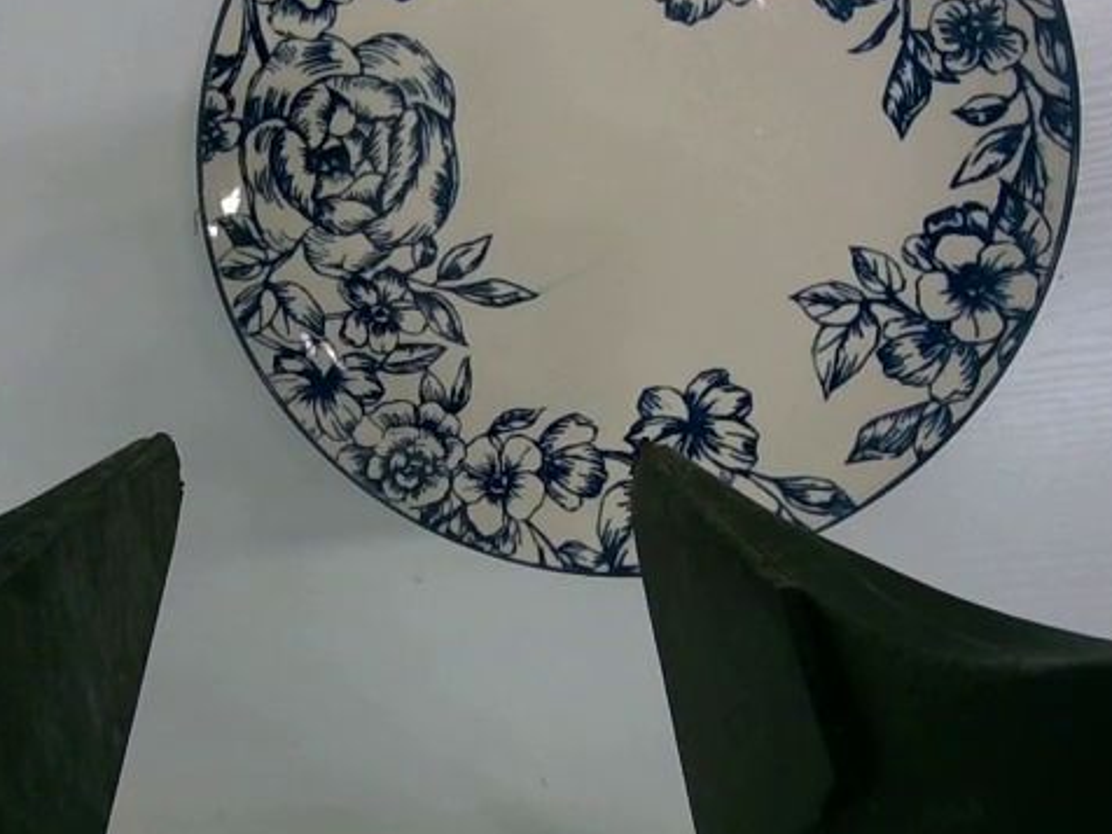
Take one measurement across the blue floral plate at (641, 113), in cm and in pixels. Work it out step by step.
Real size ≈ 21.7 cm
Edge pixels: (202, 181), (1073, 181)
Size in pixels = 1073 − 202 = 871 px
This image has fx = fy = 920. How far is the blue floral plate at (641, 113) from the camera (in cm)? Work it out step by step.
Distance = focal length × real size ÷ size in pixels = 920 × 21.7 ÷ 871 = 22.9 cm
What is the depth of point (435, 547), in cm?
29.7
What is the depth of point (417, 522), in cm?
27.0
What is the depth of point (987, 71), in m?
0.215
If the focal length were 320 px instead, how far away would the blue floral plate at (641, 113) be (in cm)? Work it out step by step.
Distance = focal length × real size ÷ size in pixels = 320 × 21.7 ÷ 871 = 8.0 cm
